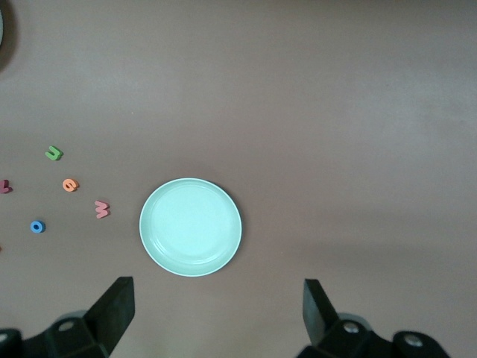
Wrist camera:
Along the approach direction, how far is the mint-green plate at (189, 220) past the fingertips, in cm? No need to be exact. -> 41
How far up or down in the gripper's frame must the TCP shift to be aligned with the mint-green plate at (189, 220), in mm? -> down by 68
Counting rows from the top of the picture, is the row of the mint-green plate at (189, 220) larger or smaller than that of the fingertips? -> smaller
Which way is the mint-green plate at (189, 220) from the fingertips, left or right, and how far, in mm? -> left by 87
